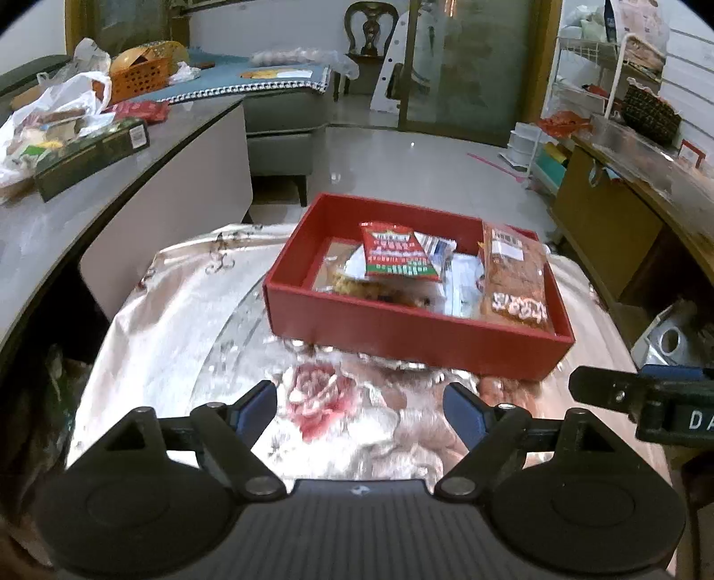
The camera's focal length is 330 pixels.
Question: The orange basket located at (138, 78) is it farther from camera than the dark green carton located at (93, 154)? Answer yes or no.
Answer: yes

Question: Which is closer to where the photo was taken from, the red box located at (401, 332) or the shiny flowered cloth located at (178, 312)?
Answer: the red box

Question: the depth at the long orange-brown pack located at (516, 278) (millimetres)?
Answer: about 304 millimetres

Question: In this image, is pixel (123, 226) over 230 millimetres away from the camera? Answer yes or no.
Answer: yes

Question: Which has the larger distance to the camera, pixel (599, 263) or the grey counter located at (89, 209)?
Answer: pixel (599, 263)

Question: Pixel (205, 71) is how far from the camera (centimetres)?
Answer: about 107.8 centimetres

